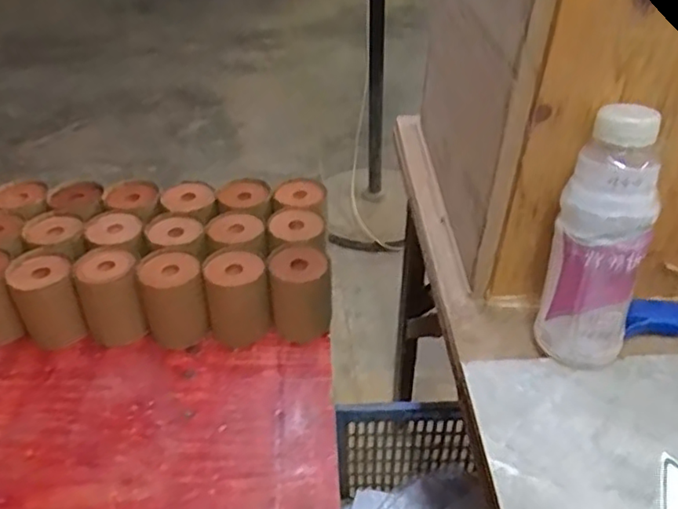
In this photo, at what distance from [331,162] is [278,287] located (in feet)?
4.546

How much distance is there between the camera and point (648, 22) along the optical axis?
0.399 meters

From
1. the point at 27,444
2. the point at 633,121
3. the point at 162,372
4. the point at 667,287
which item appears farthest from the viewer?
the point at 162,372

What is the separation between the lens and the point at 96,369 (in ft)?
2.687

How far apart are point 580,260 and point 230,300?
1.600 ft

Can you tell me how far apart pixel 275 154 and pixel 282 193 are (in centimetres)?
118.0

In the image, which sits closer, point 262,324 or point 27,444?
point 27,444

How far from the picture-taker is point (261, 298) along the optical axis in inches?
32.40

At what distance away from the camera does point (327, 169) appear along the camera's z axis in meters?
2.138

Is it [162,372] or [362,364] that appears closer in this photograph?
[162,372]

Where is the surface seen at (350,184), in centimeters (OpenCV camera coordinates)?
(3.4, -20.8, 185.2)

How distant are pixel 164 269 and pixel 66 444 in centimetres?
24.0

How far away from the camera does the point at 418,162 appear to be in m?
0.747

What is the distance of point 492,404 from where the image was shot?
0.460 meters

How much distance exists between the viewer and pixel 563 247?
18.06 inches

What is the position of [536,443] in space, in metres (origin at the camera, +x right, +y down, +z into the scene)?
(0.139, 0.133, 0.437)

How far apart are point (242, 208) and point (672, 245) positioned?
612mm

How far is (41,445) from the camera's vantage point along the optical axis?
0.722m

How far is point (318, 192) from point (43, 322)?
43.6cm

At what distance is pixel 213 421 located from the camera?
75.2cm

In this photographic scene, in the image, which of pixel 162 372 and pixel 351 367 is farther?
pixel 351 367

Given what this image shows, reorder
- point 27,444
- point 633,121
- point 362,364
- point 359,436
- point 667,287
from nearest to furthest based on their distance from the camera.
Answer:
point 633,121, point 667,287, point 27,444, point 359,436, point 362,364

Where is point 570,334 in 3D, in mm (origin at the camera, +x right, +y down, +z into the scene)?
(178, 61, 478)
